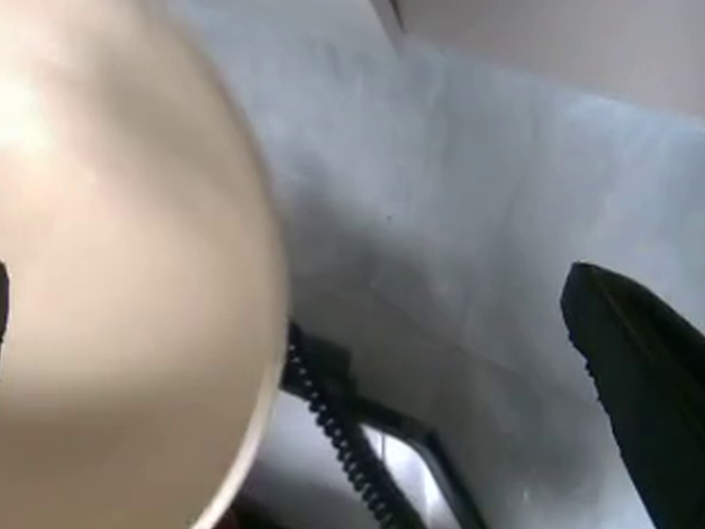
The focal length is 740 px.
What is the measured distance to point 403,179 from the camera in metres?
0.79

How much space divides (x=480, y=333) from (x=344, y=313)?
14.3cm

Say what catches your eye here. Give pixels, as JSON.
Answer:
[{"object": "bowl", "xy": [71, 233]}]

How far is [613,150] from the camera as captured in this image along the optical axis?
740mm

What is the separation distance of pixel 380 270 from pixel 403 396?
0.455ft

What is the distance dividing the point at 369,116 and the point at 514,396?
32.5cm

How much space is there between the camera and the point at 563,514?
78.4 cm

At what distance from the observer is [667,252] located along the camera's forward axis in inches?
29.23

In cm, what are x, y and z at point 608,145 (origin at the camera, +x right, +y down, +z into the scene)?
(23.6, -11.0, 74.0)

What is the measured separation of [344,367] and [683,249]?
34.6 cm

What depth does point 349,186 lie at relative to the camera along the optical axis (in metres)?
0.80

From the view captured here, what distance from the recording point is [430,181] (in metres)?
0.78

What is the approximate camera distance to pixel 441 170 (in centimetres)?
77.9

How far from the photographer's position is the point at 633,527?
0.77m

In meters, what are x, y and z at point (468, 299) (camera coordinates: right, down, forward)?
(0.116, 0.037, 0.785)
